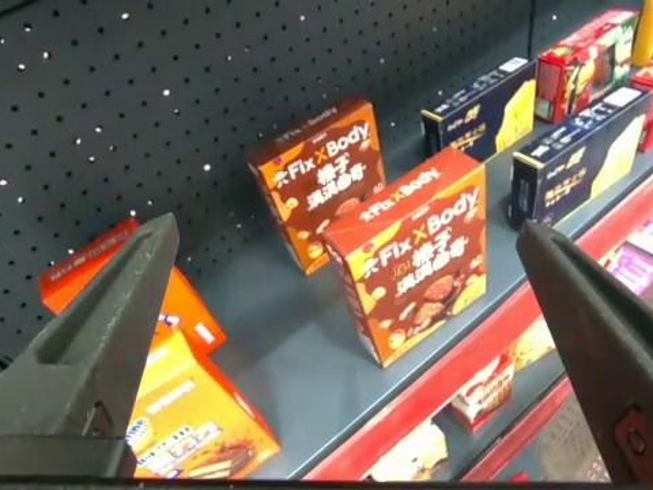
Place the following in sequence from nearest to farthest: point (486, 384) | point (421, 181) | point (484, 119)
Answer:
point (421, 181), point (484, 119), point (486, 384)

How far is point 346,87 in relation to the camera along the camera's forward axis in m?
0.593

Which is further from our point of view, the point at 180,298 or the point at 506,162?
the point at 506,162

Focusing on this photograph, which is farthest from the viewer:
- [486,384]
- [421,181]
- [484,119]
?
[486,384]

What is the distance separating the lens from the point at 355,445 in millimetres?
430

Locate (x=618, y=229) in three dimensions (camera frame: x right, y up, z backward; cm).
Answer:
(35.5, 1.9, -54.1)

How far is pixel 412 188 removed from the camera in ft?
1.185

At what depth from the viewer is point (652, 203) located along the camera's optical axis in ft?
1.867

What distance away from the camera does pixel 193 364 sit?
0.311 meters

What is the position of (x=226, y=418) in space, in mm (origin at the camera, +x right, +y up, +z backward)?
(-82, -142, -359)

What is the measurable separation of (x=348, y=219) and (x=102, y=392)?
0.283 meters

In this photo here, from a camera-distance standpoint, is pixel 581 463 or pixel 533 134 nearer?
pixel 581 463

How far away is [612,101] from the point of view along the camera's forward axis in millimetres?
484

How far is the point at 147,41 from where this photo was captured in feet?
1.407

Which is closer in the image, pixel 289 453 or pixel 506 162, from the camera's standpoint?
pixel 289 453

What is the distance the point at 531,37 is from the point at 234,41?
1.838ft

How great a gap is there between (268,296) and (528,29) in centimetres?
63.3

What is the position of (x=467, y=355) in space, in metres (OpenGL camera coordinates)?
(0.149, -0.118, -0.473)

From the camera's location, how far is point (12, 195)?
1.390ft

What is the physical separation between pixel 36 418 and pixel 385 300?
338 millimetres

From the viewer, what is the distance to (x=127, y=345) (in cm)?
8.9

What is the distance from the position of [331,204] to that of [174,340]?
26.3 cm

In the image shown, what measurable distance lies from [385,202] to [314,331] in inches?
8.13
